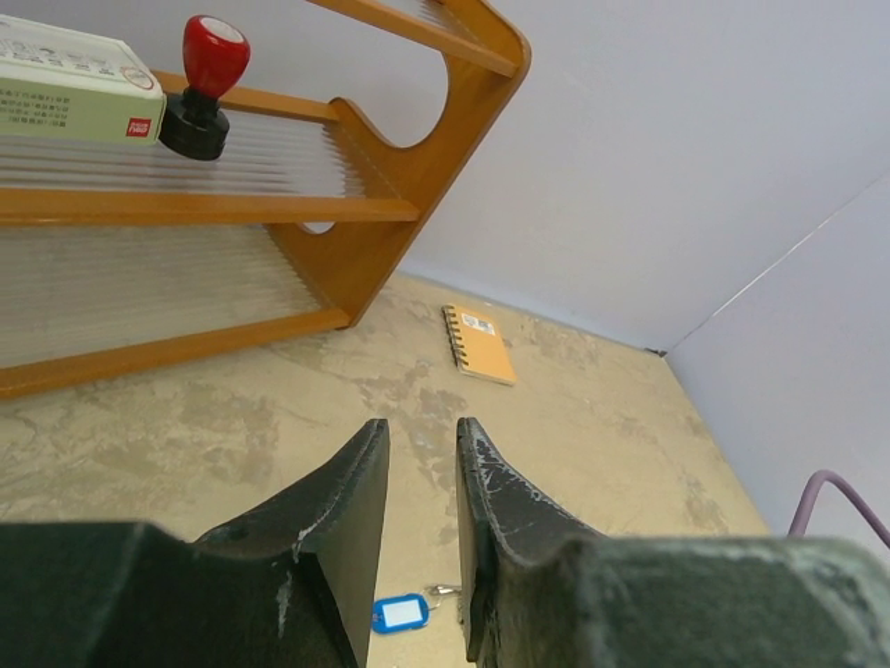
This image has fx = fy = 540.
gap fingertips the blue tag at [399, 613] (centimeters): 28.9
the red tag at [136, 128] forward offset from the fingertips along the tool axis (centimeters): 21.8
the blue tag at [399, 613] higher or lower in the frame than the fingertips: lower
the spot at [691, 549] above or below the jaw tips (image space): below
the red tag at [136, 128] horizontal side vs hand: left
